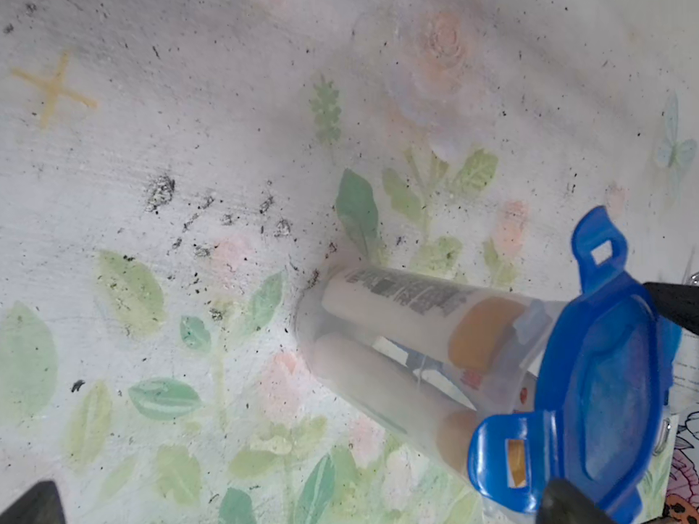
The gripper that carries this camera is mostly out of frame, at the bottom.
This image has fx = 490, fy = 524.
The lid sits 4.6 in from the gripper's fingertips.
